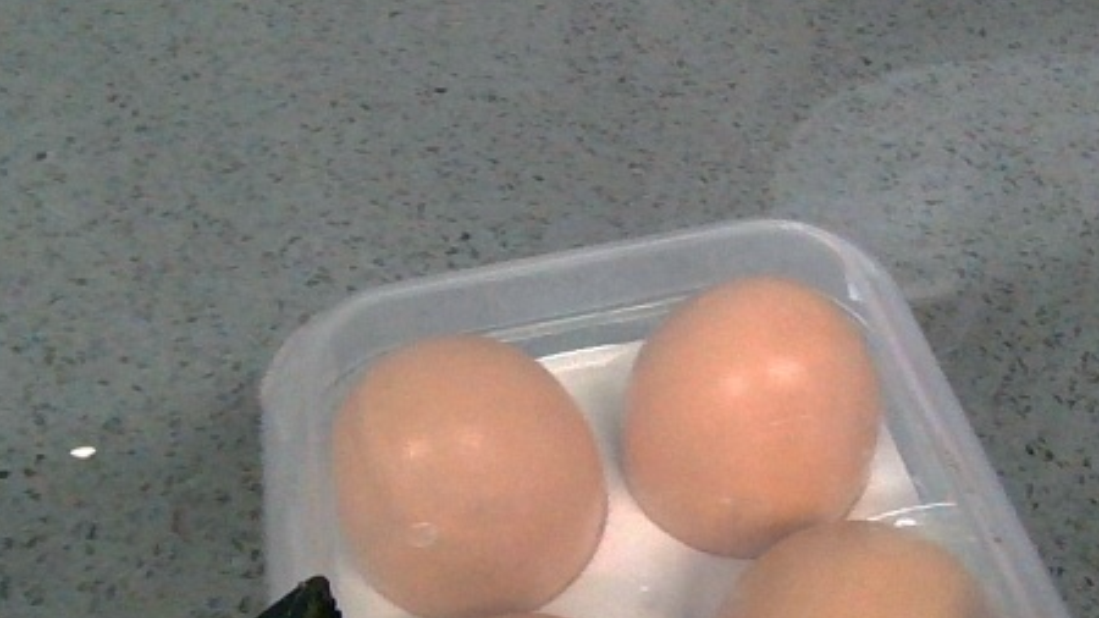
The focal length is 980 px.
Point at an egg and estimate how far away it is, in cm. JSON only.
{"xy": [753, 394], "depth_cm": 14.0}
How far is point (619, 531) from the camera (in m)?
0.147
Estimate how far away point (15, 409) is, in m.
0.200
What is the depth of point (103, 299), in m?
0.218
